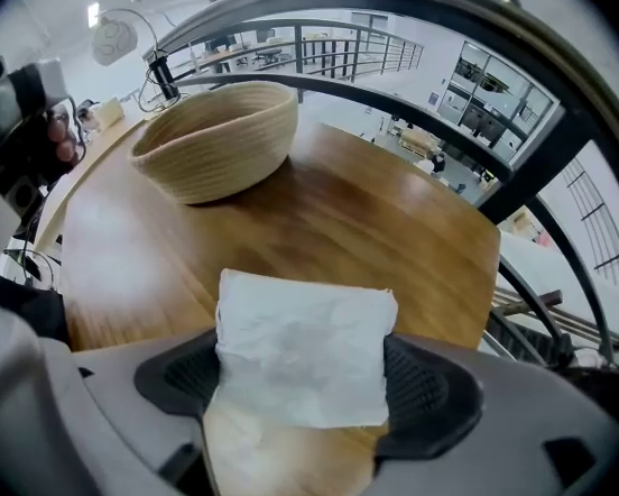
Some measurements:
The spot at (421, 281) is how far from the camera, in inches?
The spot at (421, 281) has a depth from the camera of 6.5in.
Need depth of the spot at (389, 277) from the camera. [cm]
Looking through the camera, the spot at (389, 277) is about 16.8cm away.
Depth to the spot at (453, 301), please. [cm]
The z-distance from the camera to the spot at (453, 301) is 15.5cm.
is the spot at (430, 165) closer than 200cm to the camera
No
